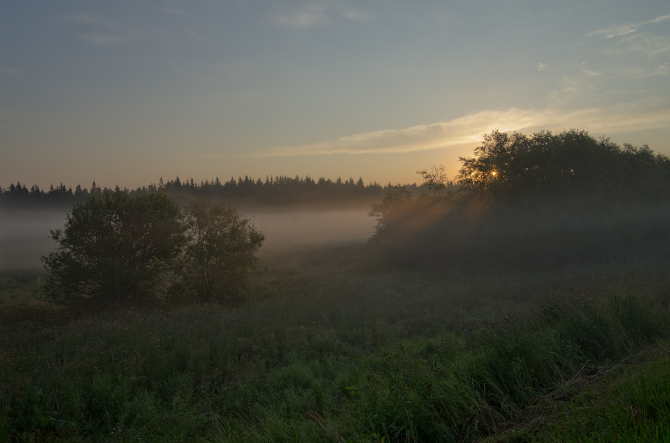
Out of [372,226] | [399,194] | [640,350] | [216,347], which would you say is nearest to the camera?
[640,350]

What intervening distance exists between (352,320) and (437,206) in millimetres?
19299

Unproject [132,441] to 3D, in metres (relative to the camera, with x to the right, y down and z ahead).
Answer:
(-2.91, 3.16, 5.01)

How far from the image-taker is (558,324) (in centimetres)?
649

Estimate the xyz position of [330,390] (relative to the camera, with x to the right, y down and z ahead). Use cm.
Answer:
(-8, 317, 655)

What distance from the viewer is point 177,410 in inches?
241

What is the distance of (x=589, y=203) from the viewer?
2484 centimetres

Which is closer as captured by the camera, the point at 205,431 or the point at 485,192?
the point at 205,431

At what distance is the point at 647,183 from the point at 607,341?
99.2 feet

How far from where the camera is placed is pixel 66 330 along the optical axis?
10.4 m

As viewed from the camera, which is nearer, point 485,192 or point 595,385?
point 595,385

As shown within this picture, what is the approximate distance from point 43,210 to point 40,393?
93418mm

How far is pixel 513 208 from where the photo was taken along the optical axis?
83.6 feet

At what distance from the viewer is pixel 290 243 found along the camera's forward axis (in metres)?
48.7

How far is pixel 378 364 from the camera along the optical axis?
23.9ft

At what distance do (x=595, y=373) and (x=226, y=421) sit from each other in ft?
18.4

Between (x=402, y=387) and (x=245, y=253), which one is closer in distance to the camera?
(x=402, y=387)

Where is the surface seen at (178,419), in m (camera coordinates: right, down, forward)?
(-2.55, 3.23, 5.68)

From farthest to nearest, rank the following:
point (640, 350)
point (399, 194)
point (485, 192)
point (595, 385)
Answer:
point (399, 194)
point (485, 192)
point (640, 350)
point (595, 385)

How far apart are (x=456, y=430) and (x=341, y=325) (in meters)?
7.83

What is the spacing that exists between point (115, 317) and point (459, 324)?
12.1 meters

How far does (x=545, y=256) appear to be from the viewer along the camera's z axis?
24.2 m

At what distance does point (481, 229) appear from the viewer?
85.4 feet
